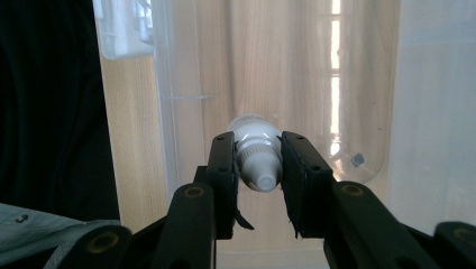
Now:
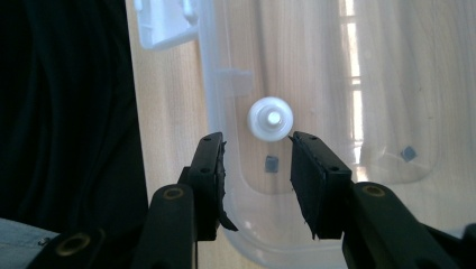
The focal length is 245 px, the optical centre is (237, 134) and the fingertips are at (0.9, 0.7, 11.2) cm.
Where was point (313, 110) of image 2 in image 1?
[276, 116]
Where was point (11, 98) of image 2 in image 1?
out of view
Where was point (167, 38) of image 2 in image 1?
[128, 53]
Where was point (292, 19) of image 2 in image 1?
[262, 24]
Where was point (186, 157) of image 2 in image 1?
[154, 152]
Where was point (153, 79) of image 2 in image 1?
[121, 74]
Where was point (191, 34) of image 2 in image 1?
[149, 53]
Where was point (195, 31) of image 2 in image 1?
[152, 53]
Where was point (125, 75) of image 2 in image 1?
[93, 54]
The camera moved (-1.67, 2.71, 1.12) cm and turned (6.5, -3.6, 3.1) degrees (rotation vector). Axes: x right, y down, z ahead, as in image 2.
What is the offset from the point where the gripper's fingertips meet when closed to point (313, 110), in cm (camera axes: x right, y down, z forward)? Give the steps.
Match in image 1: (276, 116)
Lens distortion: small
With the camera's turn undone = (276, 116) rotated by (-6.5, 3.6, -3.1) degrees = (292, 141)
Parallax in y = 141 - 110 = 31 px
Pixels from centre = 141 - 134 = 7 px
Depth = (focal length · move down - pixels from centre · move ahead) / parallax = (245 · 2.71 - 7 · 1.12) / 31 = (663.95 - 7.84) / 31 = 656.11 / 31 = 21.2 cm
Right of the camera = (x - centre x) · depth / focal length = (313 - 237) · 21.2 / 245 = 6.6 cm
Down from the camera = (y - centre y) · depth / focal length = (110 - 134) · 21.2 / 245 = -2.1 cm
Offset = (right, down, depth) - fingertips = (6.6, -2.1, 21.2) - (0.9, 0.7, 11.2) = (5.7, -2.8, 10.0) cm
Would the fingertips close on that exact spot? no
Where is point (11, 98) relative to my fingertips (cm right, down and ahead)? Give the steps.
Match in image 1: out of view, so can't triangulate
Depth ≈ 21.8 cm
Right of the camera ≈ -20.3 cm
Down from the camera ≈ -3.3 cm
Offset = (right, down, depth) - fingertips = (-20.3, -3.3, 21.8) - (0.9, 0.7, 11.2) = (-21.2, -4.0, 10.6) cm
Would the fingertips close on that exact spot? no
